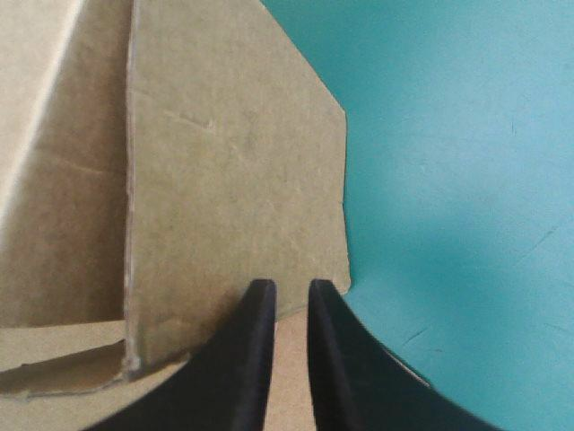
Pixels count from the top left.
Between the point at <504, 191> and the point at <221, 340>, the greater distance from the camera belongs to the point at <504, 191>.
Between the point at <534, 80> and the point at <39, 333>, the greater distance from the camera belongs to the point at <39, 333>.
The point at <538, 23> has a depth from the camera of 9 inches.
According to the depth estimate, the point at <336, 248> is 9 inches from the camera.
